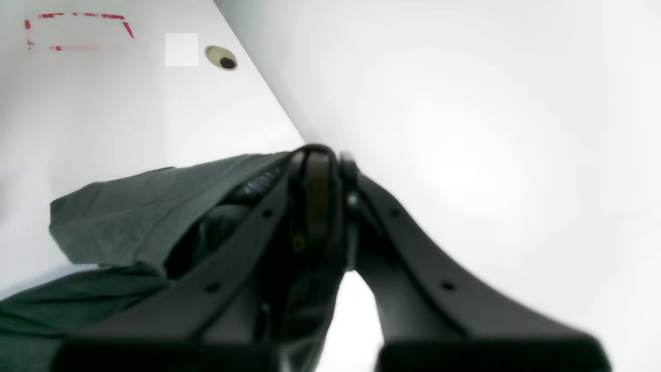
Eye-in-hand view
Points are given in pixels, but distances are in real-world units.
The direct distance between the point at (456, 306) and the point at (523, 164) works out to 0.50 m.
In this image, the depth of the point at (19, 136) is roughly 0.35 m.
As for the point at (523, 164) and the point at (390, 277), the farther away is the point at (523, 164).
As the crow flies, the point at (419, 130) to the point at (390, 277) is 0.50 m.
